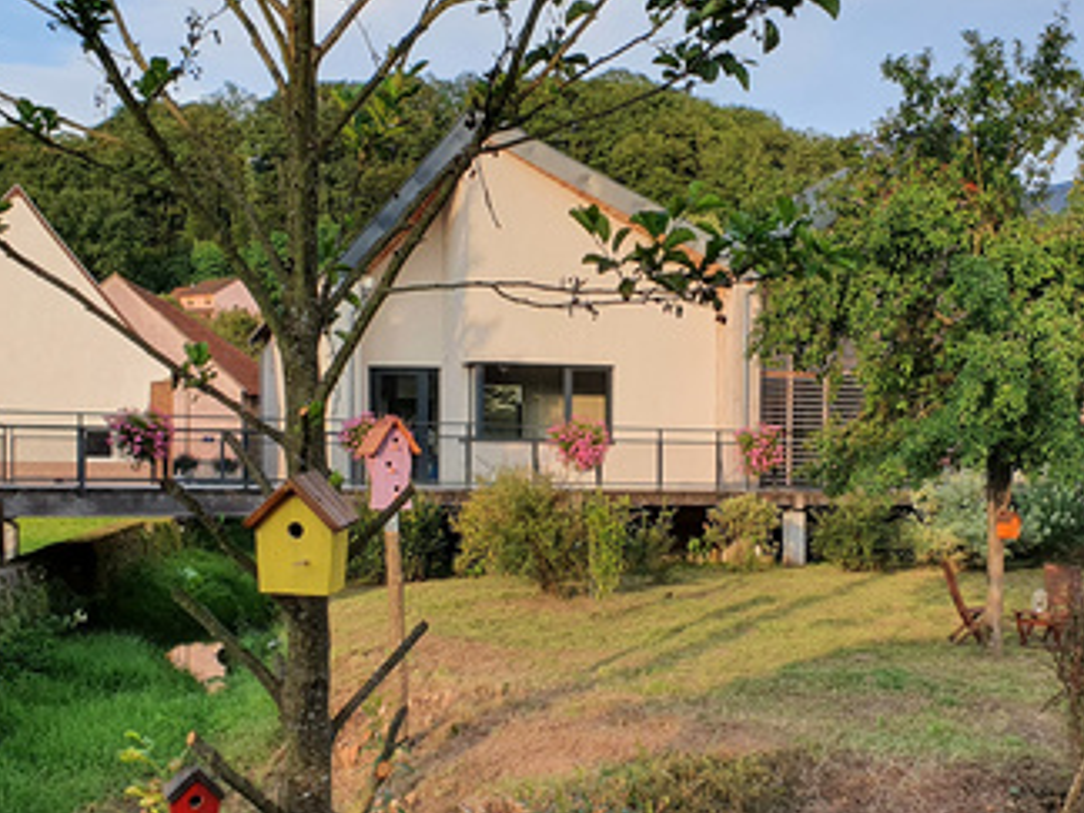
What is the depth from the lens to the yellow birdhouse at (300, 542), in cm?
428.1
